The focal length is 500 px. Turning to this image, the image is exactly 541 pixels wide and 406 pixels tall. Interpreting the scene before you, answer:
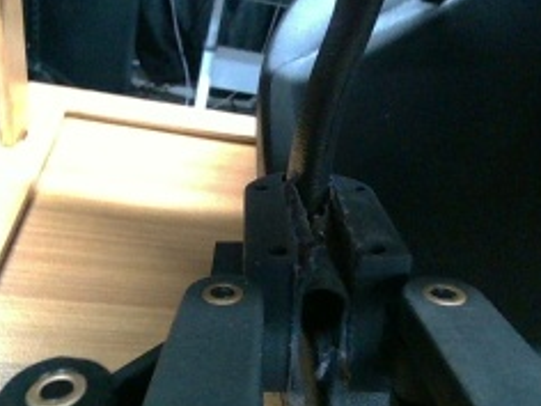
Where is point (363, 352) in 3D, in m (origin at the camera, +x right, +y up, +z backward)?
(0.015, -0.024, -0.081)

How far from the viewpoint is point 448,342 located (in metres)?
0.06

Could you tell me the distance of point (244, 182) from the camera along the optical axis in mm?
205

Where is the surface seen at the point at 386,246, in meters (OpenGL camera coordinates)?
(0.019, -0.007, -0.082)

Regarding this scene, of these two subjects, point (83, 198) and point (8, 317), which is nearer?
point (8, 317)

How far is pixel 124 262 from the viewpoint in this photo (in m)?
0.15

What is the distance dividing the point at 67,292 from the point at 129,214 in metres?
0.04

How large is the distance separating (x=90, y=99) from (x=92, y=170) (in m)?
0.05

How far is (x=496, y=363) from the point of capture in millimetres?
60

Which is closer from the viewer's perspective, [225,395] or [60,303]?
[225,395]

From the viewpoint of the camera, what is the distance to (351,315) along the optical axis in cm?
8.0

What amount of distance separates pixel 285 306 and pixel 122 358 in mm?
65

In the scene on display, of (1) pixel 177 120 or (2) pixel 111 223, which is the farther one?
(1) pixel 177 120

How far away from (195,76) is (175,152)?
183.1 cm

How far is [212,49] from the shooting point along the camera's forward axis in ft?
5.21

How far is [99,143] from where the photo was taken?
0.665 ft

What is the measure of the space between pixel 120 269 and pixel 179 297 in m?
0.02

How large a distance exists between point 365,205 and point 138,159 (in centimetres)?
12.8

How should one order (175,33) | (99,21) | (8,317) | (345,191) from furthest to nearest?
(175,33) → (99,21) → (8,317) → (345,191)

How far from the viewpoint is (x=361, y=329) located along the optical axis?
80 millimetres

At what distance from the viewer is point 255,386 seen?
0.187ft

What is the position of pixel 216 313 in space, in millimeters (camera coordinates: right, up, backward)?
(-7, -15, -69)

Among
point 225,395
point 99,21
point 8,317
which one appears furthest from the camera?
point 99,21
